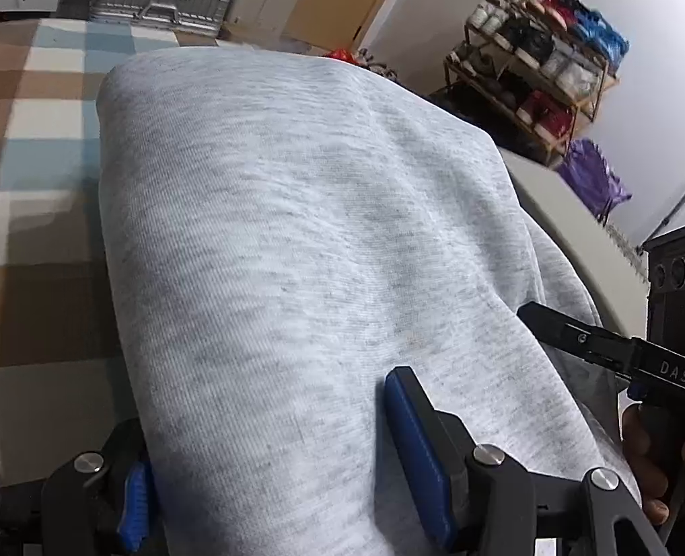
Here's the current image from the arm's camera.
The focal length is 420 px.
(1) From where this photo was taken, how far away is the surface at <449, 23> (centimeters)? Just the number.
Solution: 182.2
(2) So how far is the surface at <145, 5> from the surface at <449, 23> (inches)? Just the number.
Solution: 59.9
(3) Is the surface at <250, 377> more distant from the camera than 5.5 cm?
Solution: yes
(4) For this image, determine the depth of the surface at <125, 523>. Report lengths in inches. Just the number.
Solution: 2.3
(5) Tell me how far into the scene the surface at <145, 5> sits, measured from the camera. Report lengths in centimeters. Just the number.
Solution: 99.1
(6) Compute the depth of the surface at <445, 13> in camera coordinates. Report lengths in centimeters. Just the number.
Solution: 182.9
